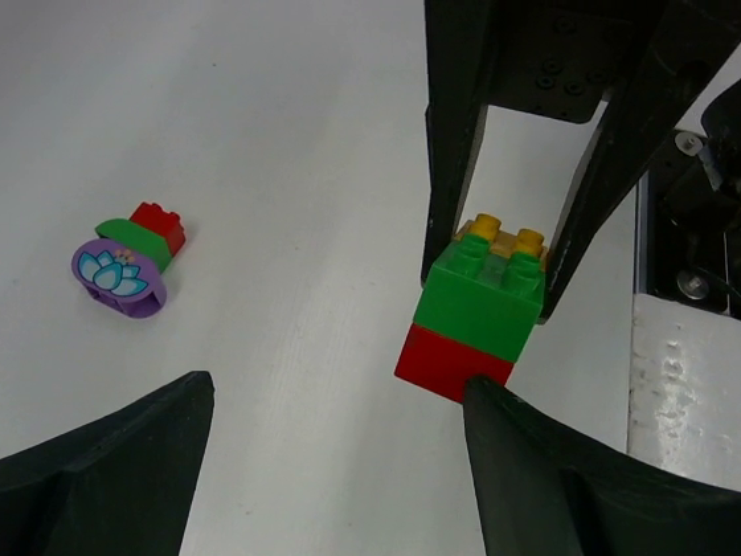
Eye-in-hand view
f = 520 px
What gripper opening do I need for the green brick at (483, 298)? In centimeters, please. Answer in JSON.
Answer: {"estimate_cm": 3.0}
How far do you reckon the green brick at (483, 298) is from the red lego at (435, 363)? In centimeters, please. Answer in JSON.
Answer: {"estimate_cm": 2.4}
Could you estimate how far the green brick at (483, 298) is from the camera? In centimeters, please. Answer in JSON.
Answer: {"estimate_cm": 13.9}
